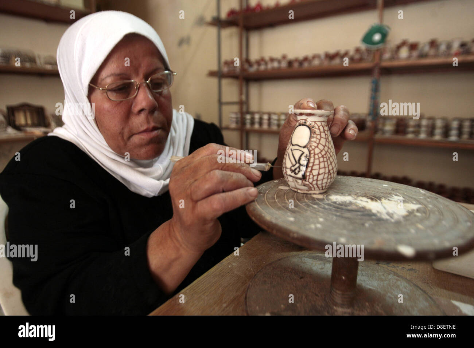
The camera depth at the point at (88,58) is 46.2 cm.
The eyeglasses at (133,86) lie at a distance from the white hijab at (76,86) of about 9.7 cm.
The distance of the point at (194,244) from the point at (88,58) is about 31.0 cm.
